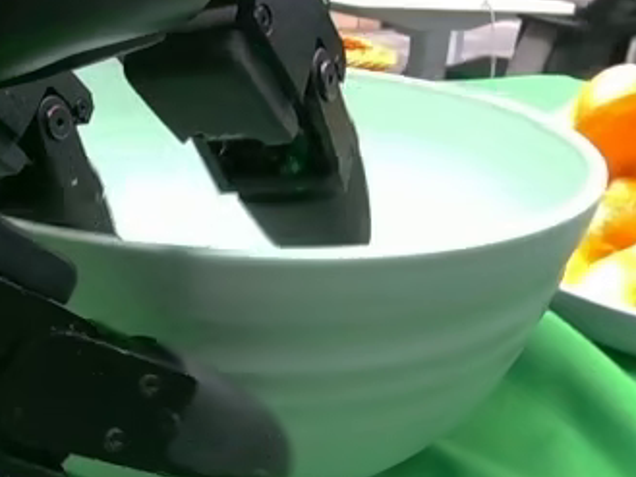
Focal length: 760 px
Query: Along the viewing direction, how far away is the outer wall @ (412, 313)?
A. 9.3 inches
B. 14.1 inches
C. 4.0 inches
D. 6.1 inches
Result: D.
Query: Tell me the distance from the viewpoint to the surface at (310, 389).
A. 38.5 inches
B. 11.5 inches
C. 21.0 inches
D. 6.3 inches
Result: D.
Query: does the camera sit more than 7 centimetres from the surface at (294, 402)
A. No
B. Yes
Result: B.
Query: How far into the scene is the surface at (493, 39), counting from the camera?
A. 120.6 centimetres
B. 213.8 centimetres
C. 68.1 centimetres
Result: B.
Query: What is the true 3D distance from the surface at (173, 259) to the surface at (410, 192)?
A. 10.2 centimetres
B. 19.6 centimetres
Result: B.
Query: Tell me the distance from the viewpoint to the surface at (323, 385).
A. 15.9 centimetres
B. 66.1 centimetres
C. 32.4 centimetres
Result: A.
